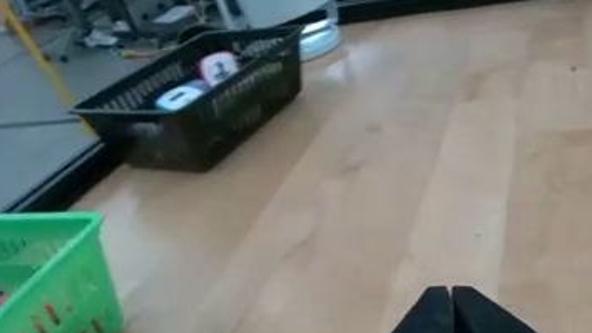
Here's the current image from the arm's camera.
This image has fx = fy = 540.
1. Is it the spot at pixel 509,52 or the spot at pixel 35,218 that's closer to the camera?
spot at pixel 35,218
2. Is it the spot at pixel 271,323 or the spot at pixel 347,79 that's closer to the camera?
spot at pixel 271,323
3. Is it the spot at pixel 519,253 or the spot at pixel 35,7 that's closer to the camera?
spot at pixel 519,253
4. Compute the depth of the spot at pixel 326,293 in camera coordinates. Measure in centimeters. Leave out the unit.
24.5
